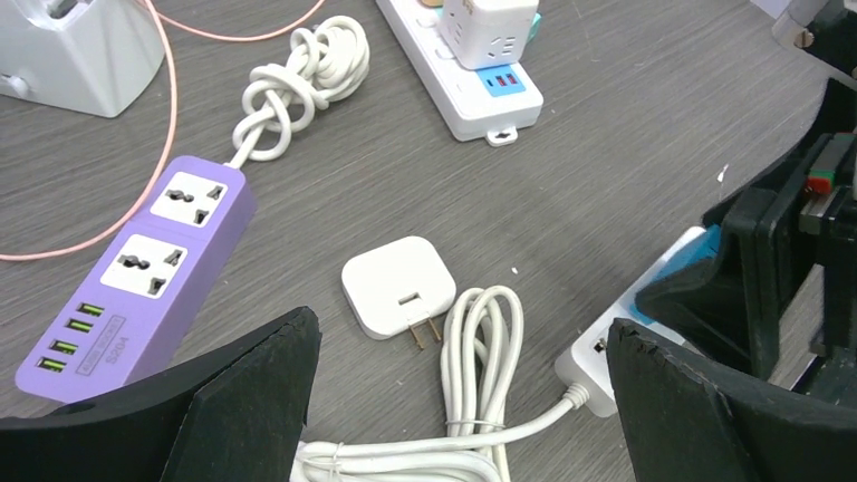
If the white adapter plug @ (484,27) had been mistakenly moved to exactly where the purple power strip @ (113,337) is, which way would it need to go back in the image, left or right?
Right.
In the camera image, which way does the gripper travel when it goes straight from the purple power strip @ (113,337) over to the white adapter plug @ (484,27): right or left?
Right.
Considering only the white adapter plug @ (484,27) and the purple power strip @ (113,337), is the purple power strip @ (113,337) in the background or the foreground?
The foreground.
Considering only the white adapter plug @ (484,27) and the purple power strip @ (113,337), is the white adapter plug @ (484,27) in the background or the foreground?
The background.
